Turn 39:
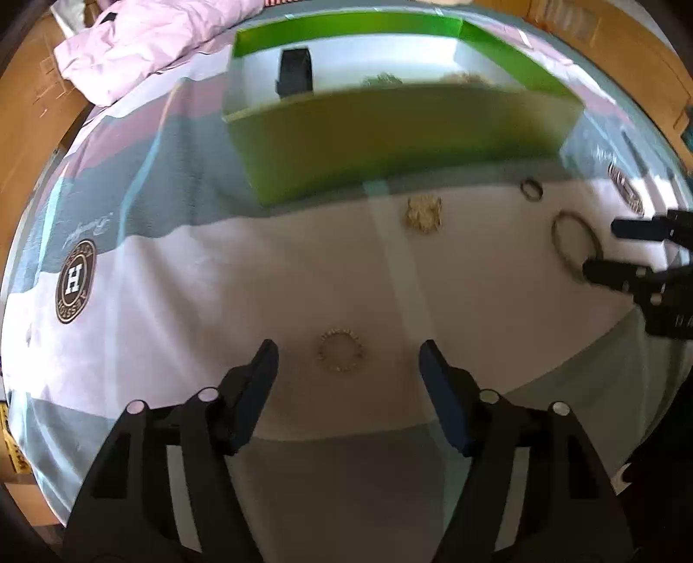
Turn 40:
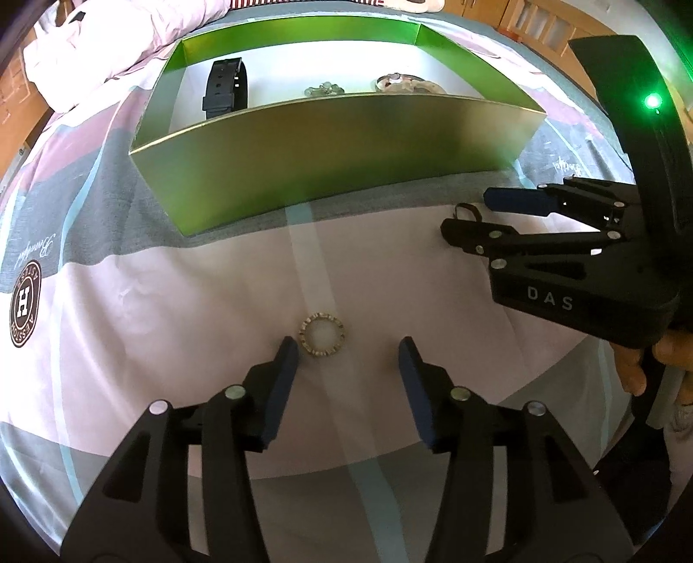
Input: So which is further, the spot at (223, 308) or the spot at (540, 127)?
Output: the spot at (540, 127)
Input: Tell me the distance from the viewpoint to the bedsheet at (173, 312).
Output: 12.2 centimetres
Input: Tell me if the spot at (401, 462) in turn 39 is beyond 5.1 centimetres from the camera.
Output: yes
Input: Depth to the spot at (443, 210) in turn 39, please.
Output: 15.9 centimetres
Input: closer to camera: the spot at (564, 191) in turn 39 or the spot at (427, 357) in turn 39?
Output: the spot at (427, 357) in turn 39
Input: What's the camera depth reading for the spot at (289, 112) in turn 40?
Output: 9.6 centimetres
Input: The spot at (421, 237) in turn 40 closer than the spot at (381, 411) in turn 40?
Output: no
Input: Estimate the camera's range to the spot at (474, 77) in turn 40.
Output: 19.0 centimetres
